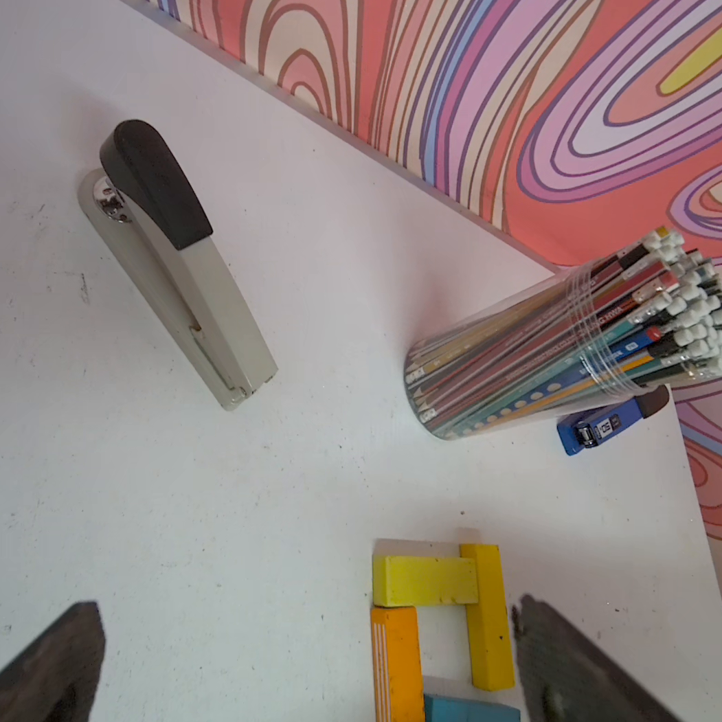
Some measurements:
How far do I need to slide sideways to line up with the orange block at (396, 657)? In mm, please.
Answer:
It comes to 55 mm right.
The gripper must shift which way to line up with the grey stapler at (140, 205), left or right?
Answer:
Should be left.
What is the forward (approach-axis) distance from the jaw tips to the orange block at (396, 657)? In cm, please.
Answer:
Estimated 11.5 cm.
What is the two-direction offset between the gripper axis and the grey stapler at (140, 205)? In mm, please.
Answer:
Move the gripper 83 mm left and 52 mm up.
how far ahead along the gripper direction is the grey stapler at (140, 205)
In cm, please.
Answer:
About 18.0 cm, forward only.
